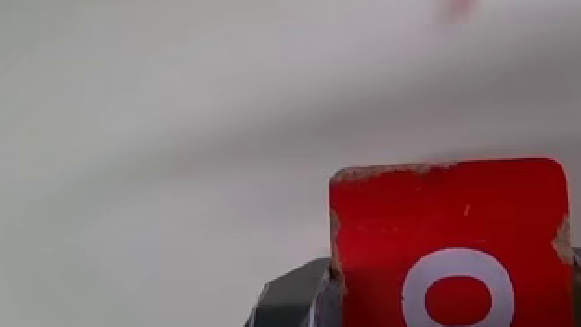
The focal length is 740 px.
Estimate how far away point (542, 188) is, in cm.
9.7
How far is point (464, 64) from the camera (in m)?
0.126
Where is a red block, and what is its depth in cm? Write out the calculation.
Pixel: (453, 251)
Edges: (346, 290), (570, 276)
Span in the image = sqrt((570 - 346)^2 + (290 - 276)^2) = 224 px
Actual span: about 2.9 cm
Distance from the camera = focal length * actual span / span in the image = 740 * 2.9 / 224 = 9.6 cm
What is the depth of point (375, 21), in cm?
12.7
